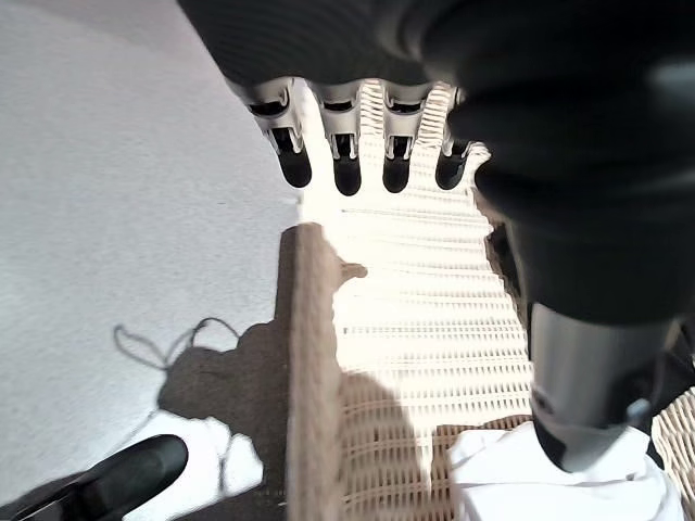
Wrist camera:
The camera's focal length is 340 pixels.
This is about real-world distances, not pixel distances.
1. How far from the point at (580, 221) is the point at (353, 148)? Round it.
about 12 centimeters
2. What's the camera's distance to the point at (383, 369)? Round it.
about 25 centimeters
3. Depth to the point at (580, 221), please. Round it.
about 5 centimeters
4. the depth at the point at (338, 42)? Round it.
about 7 centimeters
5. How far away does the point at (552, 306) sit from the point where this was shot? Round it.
about 7 centimeters
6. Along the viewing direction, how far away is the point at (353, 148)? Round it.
about 16 centimeters
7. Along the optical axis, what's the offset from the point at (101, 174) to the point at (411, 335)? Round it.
about -30 centimeters
